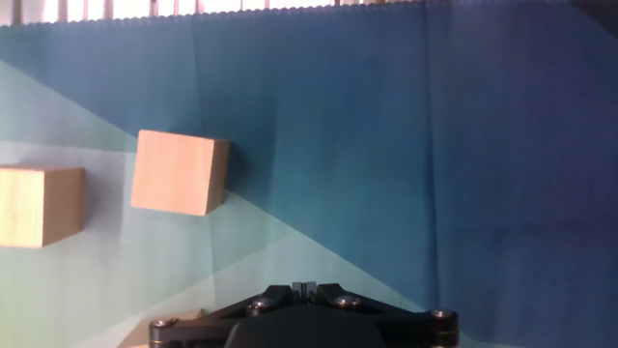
1. What depth would a depth sensor at the camera report for the spot at [545, 326] in centimetres? Tell me briefly.
40.7 cm, roughly.
2. Would you say the spot at [547, 256] sits under 80 cm away from the camera? Yes or no?
Yes
3. Camera-to-spot at [140, 111] range in centimetres? Tell me briefly.
The depth is 38.8 cm.
4. camera to the spot at [213, 190] distance pls
(Unit: centimetres) Tell me briefly.
Its depth is about 35.4 cm.
